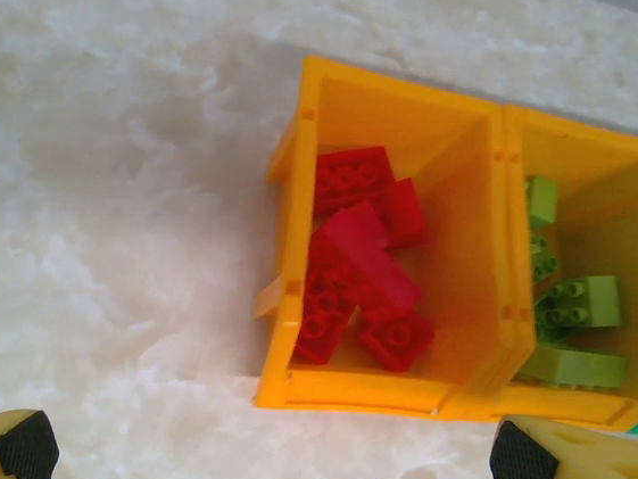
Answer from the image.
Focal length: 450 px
- How far forward must the end effector still travel before its fingertips draw level with the red lego seen at x=397, y=341? (in mm) Leave out the unit.
= 152
- Going 100 mm along the direction the fingers point: short of the lime green lego seen at x=541, y=191 still? Return a boolean.
= True
- distance left right from fingers to the red lego seen at x=397, y=341? (in mm)
= 75 right
- left/right distance from the fingertips to the lime green lego seen at x=541, y=191
(in mm)
= 186 right
